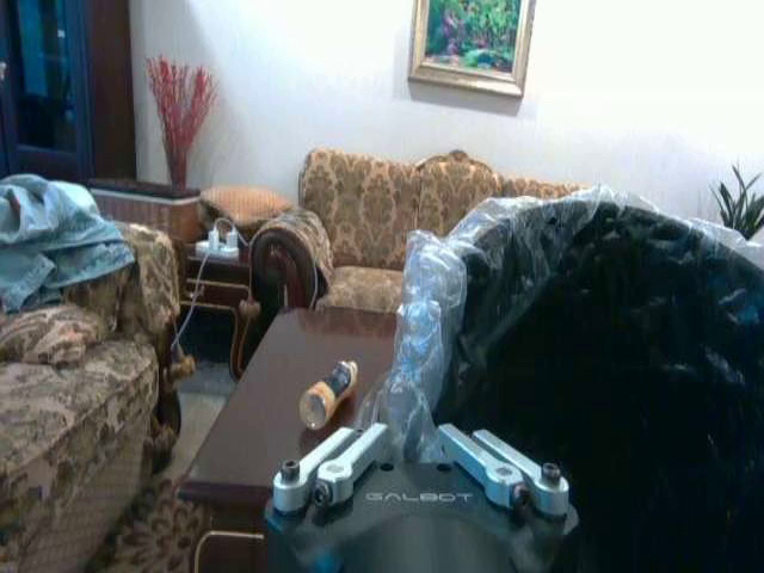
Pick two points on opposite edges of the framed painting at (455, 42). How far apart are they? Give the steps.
Physical span ≈ 78.2 cm
Opposite edges: (413, 40), (528, 48)
Apparent span = √((528 - 413)² + (48 - 40)²) = 115 px
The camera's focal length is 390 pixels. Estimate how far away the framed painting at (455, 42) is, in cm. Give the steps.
Depth = focal length × physical span / apparent span = 390 × 78.2 / 115 = 265.2 cm
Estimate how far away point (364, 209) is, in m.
2.43
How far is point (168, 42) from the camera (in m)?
2.50
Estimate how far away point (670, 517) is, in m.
0.23
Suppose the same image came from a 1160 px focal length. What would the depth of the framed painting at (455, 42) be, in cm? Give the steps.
Depth = focal length × physical span / apparent span = 1160 × 78.2 / 115 = 788.8 cm
